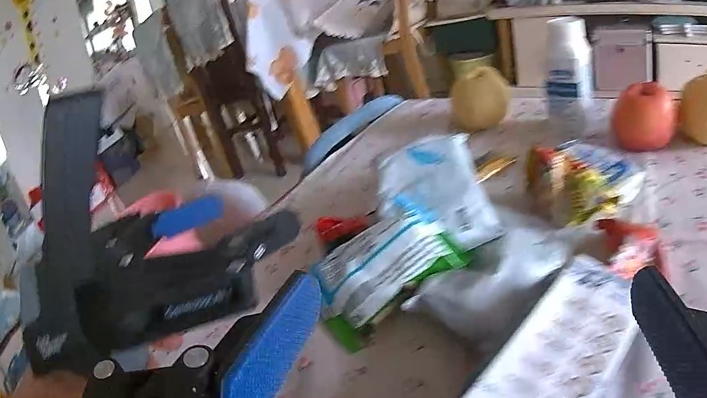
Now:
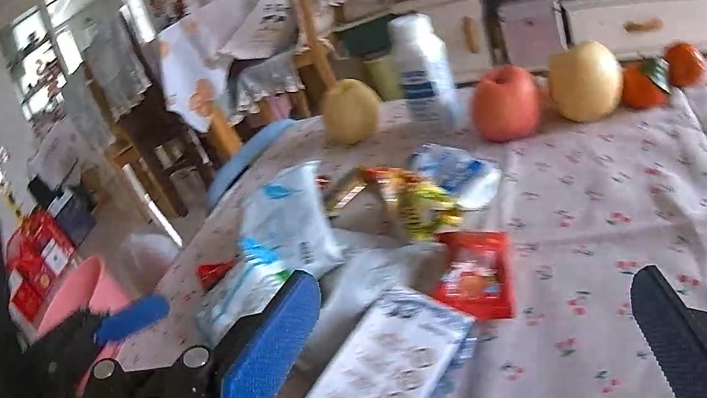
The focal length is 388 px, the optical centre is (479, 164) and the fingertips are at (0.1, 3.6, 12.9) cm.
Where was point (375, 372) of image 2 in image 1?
[569, 335]
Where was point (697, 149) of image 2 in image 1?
out of view
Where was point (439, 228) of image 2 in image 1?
[594, 216]
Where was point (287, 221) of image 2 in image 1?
[440, 187]
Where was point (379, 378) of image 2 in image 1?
[573, 342]
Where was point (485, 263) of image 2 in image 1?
[645, 250]
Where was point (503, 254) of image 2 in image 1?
[658, 245]
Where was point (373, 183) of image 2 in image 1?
[541, 163]
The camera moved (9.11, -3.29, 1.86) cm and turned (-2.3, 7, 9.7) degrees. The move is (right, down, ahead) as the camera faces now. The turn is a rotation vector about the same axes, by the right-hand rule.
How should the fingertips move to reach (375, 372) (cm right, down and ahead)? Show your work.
Same point in image 1: (569, 335)
Lens distortion: too large to triangulate
Estimated depth ≈ 17.4 cm
Right of the camera ≈ -5.3 cm
Down from the camera ≈ 10.7 cm
Offset = (right, down, depth) − fingertips = (-5.3, 10.7, 17.4) − (0.1, 3.6, 12.9) = (-5.4, 7.1, 4.5) cm
Would the fingertips close on that exact spot? no
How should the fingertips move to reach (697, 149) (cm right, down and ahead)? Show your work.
Same point in image 1: out of view, so can't triangulate
Estimated depth ≈ 30.7 cm
Right of the camera ≈ 19.5 cm
Down from the camera ≈ -1.4 cm
Offset = (right, down, depth) − fingertips = (19.5, -1.4, 30.7) − (0.1, 3.6, 12.9) = (19.4, -5.0, 17.8) cm
Would the fingertips close on that exact spot? no
